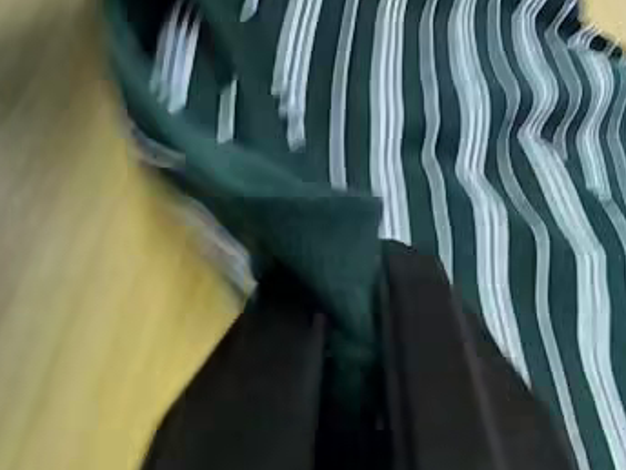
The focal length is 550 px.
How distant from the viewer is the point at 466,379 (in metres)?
0.063

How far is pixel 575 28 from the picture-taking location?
9.94 inches

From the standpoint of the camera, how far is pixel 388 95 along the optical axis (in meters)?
0.183

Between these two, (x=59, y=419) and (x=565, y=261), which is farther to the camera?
(x=565, y=261)

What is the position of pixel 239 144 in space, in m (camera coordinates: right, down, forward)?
(-0.020, -0.025, 0.153)

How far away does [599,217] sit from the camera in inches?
7.91

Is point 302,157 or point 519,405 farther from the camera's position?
point 302,157

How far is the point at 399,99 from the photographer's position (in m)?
0.184

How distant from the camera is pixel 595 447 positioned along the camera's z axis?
15.5cm

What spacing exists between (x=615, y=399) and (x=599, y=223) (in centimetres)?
6.6

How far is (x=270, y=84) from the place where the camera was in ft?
0.545

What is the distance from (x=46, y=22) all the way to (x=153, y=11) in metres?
0.030

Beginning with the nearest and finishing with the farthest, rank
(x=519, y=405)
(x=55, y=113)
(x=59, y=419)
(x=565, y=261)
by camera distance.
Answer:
(x=519, y=405)
(x=59, y=419)
(x=55, y=113)
(x=565, y=261)

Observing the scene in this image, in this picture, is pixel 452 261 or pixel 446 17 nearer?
pixel 452 261

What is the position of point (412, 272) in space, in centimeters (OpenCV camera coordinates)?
(1.4, 0.5, 7.6)

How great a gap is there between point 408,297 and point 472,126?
139 millimetres

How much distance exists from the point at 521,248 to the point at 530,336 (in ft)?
0.097

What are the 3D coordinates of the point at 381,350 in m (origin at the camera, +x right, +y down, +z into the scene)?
(0.008, 0.014, 0.068)

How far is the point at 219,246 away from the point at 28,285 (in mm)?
42

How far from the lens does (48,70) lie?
0.512 ft

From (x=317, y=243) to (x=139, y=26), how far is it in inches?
4.59

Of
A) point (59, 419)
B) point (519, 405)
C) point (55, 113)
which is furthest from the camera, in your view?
point (55, 113)

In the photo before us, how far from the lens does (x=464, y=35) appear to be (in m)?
0.210
